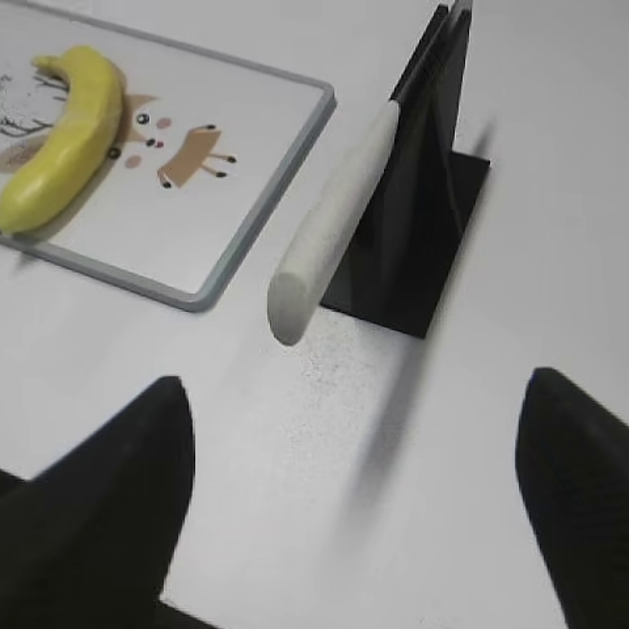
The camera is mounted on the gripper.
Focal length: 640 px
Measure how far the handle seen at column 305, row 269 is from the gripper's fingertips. About 5.2 in from the handle seen at column 305, row 269.
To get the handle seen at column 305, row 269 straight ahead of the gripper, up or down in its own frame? Go down.
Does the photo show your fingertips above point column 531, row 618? Yes.
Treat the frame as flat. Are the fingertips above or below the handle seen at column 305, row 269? The fingertips appear below the handle seen at column 305, row 269 in the frame.
